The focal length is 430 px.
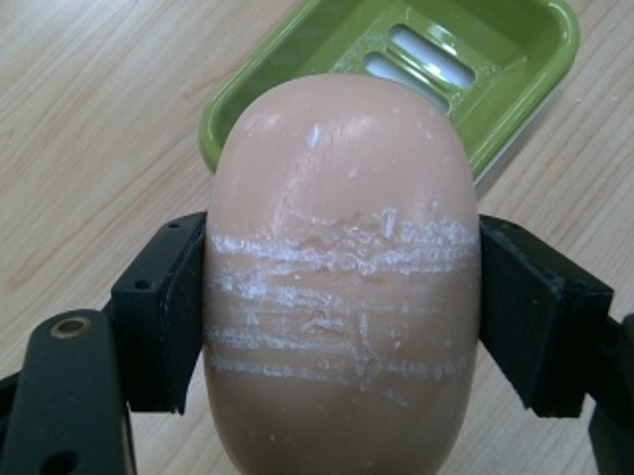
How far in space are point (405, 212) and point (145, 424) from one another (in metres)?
0.15

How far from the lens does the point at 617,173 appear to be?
0.18 metres

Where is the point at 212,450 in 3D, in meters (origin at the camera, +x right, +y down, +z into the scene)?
(-0.042, 0.085, 0.170)

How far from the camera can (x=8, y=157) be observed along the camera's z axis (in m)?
0.20

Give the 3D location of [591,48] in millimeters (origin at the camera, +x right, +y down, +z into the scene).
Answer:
(119, -82, 192)

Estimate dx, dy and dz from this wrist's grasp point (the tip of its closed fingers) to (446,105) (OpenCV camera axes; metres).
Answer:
(0.051, -0.057, 0.072)

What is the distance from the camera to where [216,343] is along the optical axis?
0.08 meters

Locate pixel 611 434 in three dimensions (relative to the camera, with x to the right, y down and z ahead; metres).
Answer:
(0.045, 0.030, 0.068)

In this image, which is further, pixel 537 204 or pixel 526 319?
pixel 537 204

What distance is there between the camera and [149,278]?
0.07m

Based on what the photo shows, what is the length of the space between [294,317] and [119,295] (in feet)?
0.09

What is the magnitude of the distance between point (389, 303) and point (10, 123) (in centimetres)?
21.7

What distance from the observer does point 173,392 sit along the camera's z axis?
0.07 metres

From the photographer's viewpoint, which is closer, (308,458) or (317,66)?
(308,458)

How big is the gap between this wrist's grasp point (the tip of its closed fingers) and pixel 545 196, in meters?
0.12

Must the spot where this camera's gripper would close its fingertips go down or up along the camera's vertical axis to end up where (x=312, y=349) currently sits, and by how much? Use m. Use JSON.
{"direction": "down", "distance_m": 0.017}

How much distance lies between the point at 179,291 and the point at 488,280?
0.190ft

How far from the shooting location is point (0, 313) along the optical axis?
0.18m

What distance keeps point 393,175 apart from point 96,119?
6.93 inches

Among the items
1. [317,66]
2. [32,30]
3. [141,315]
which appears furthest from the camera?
[32,30]

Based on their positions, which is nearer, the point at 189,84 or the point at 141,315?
the point at 141,315

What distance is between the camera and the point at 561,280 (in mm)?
68

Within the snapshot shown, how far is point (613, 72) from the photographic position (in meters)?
0.19

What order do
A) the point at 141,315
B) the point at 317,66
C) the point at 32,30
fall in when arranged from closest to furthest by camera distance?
the point at 141,315 < the point at 317,66 < the point at 32,30

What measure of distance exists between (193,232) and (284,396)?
3.5cm

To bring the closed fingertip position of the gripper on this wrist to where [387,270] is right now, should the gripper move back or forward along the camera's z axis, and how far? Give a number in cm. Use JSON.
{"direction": "back", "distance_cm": 3.8}

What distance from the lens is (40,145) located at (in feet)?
0.65
